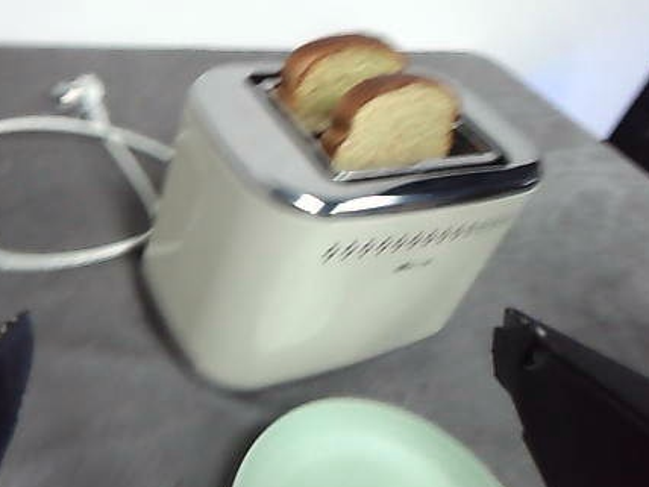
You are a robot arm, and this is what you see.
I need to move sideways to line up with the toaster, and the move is 0.028 meters right.
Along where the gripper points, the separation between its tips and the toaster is 0.249 meters.
